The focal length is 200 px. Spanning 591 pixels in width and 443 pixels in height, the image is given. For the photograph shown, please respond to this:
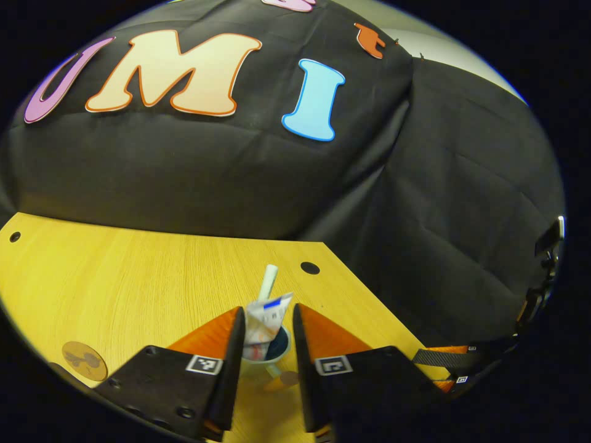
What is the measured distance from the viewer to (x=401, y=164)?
24.32 inches

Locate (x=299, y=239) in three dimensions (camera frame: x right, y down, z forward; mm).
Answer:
(13, 66, 626)

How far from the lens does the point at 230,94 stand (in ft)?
1.028

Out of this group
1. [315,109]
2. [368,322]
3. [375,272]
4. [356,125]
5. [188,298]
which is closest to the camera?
[188,298]

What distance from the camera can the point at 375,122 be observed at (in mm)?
516

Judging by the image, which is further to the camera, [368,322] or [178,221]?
[178,221]

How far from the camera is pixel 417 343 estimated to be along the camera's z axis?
0.311 meters

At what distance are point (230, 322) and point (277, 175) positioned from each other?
411mm

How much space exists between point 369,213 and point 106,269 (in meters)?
0.797

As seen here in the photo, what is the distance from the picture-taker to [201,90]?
28.0 cm

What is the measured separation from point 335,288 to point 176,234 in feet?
1.397

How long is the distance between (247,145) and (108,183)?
1.110 feet

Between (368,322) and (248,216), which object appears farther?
(248,216)

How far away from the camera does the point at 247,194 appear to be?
45.8cm

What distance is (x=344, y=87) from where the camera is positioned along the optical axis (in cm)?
41.0

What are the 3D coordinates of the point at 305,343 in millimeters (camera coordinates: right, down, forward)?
(7, 76, 89)

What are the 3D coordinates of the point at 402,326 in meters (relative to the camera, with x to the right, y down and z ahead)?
(0.273, 0.286, 0.368)

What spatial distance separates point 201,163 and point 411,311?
0.841 m

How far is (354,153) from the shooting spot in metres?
0.537

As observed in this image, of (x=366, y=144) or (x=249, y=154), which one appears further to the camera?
(x=366, y=144)

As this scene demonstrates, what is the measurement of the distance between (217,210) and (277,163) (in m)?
0.193

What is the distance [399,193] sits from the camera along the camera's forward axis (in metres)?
0.632

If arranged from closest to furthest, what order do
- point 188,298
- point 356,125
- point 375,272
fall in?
1. point 188,298
2. point 356,125
3. point 375,272
